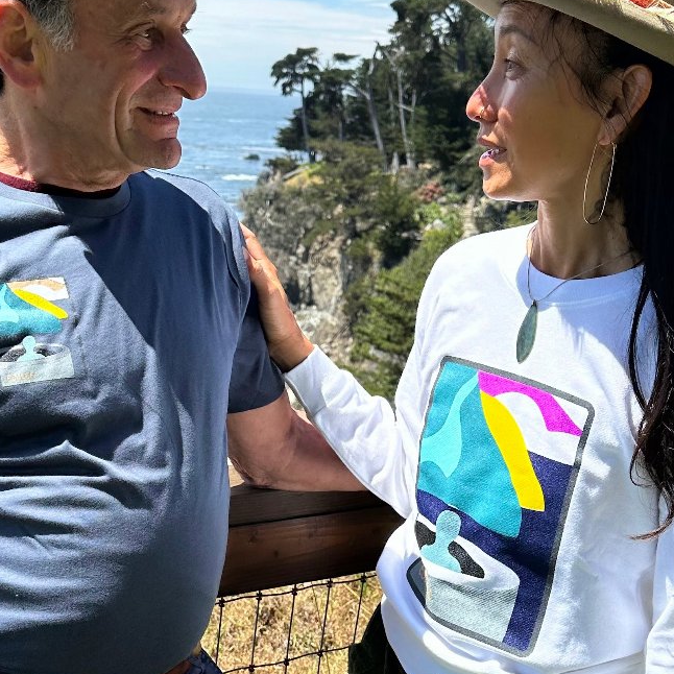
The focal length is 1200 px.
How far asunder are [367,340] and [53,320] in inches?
1949

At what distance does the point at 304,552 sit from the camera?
1801 millimetres

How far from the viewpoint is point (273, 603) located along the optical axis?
5628 millimetres

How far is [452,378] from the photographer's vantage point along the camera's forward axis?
1.61 metres

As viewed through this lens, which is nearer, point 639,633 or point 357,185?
point 639,633

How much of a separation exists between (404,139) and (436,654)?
247 feet

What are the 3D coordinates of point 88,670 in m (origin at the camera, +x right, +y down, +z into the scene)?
(-0.29, 0.38, 1.35)

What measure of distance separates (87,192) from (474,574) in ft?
2.24

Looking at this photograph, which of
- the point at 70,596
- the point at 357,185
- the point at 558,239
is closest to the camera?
the point at 70,596

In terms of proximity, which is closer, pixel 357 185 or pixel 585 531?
pixel 585 531

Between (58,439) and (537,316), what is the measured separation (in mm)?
620

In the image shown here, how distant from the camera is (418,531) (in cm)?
163

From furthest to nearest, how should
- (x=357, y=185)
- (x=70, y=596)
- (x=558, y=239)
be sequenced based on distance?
(x=357, y=185)
(x=558, y=239)
(x=70, y=596)

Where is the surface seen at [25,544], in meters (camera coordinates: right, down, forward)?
(-0.35, 0.23, 1.34)

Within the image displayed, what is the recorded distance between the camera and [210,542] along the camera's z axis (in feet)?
4.82

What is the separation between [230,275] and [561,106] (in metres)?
0.48

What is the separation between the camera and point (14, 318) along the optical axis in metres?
1.36

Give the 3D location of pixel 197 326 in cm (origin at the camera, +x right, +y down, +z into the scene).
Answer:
(-17, -1, 151)

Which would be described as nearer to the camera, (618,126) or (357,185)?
(618,126)

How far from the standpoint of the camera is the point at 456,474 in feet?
5.12

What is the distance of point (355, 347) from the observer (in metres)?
53.4

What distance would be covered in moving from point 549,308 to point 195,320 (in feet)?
1.47

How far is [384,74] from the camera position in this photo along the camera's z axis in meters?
81.3
